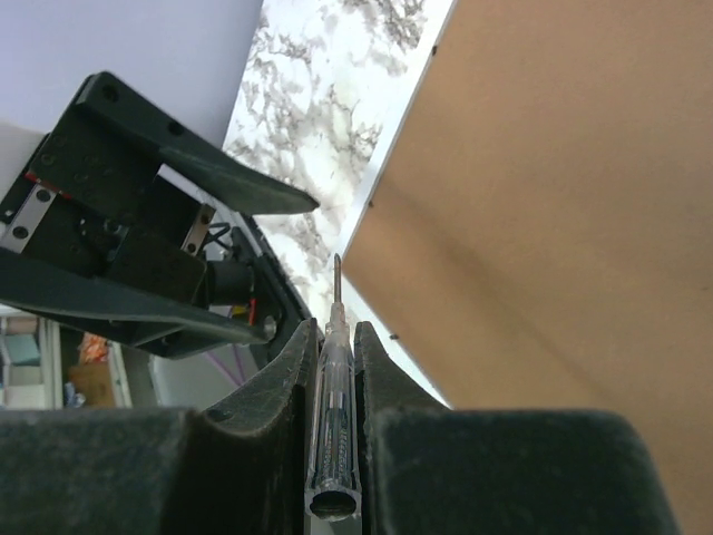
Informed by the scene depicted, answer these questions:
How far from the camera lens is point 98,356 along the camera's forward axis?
2.434m

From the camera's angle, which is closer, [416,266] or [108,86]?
[108,86]

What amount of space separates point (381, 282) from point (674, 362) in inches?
8.54

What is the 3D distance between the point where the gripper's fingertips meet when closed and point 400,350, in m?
0.213

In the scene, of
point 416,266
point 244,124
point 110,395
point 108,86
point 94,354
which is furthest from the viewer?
point 94,354

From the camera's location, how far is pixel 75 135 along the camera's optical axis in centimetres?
20.8

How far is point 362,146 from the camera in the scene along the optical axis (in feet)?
1.426

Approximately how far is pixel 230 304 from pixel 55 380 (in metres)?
2.162

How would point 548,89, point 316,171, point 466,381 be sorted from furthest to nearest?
point 316,171 > point 466,381 > point 548,89

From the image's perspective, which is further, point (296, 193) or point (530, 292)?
point (530, 292)

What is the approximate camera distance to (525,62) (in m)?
0.275

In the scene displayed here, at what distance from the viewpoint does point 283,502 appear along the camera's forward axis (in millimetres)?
64

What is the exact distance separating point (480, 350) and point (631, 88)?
0.177 m

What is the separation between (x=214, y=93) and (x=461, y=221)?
56.2 cm

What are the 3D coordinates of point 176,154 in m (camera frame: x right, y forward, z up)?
(-0.093, 0.219, 0.059)

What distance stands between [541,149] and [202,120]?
620mm

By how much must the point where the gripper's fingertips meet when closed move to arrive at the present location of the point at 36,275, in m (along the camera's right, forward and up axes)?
(-0.133, 0.035, 0.017)

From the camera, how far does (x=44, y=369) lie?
7.400 feet

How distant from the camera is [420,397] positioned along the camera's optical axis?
0.082 meters

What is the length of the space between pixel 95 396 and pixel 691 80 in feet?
8.721

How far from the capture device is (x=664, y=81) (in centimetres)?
21.6

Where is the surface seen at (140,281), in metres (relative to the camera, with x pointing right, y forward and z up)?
(-0.118, 0.234, -0.006)

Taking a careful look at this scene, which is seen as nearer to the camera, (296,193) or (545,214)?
(296,193)

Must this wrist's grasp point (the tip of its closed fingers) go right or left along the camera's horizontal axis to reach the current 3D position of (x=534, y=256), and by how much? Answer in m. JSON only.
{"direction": "right", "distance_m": 0.113}

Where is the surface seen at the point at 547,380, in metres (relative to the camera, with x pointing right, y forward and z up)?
(0.113, 0.261, -0.066)

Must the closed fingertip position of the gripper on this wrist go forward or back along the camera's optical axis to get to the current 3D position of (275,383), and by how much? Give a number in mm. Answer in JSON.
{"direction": "back", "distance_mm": 60}

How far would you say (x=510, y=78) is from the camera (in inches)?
11.16
